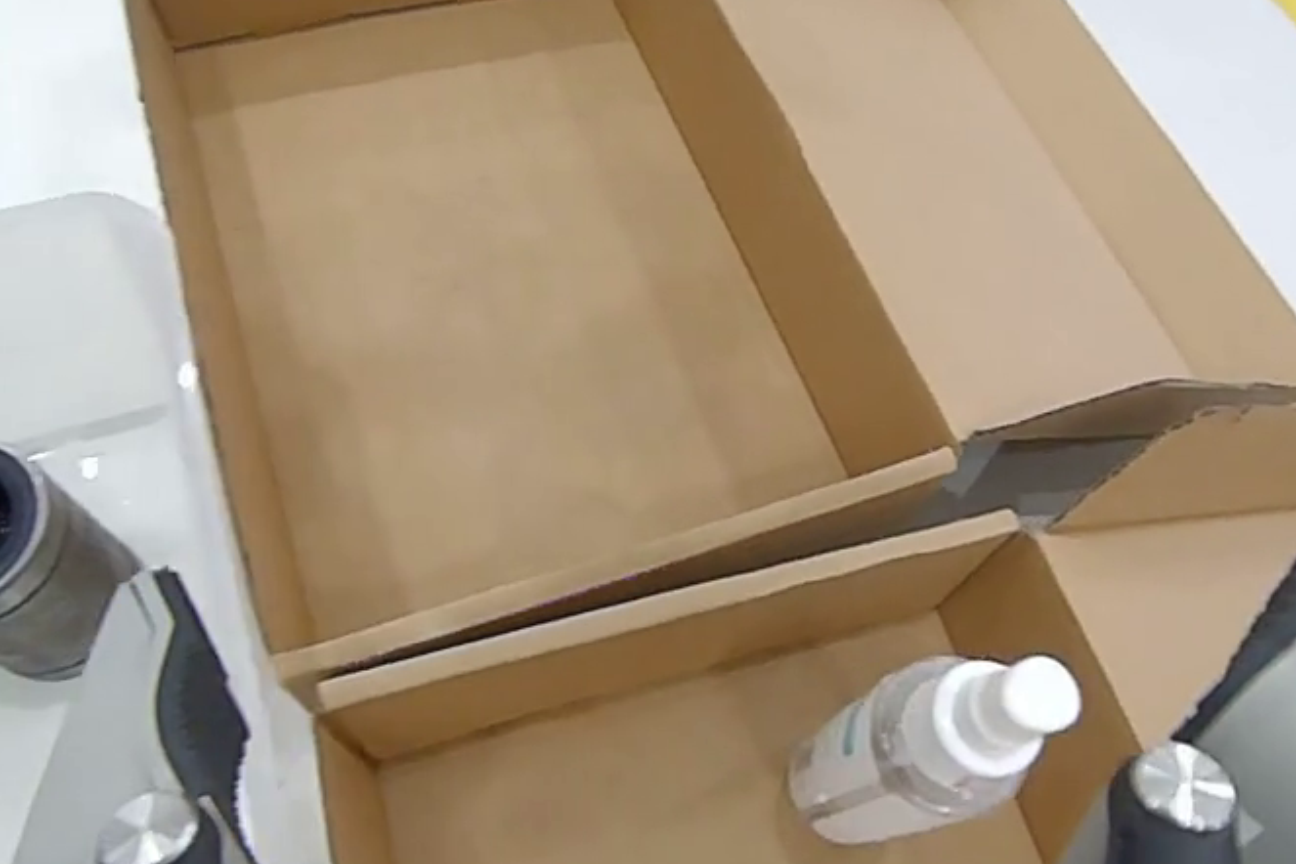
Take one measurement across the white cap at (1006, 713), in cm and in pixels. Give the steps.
Real span: about 2.7 cm
Endpoints: (953, 721), (1079, 704)
Apparent span = sqrt((1079 - 953)^2 + (721 - 704)^2) = 127 px
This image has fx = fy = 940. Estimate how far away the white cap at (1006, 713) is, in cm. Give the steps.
Depth = focal length * real span / apparent span = 940 * 2.7 / 127 = 20.0 cm
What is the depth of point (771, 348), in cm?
38.1
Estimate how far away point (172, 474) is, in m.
0.33
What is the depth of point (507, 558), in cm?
33.1
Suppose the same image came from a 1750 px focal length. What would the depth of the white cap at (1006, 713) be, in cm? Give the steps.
Depth = focal length * real span / apparent span = 1750 * 2.7 / 127 = 37.2 cm
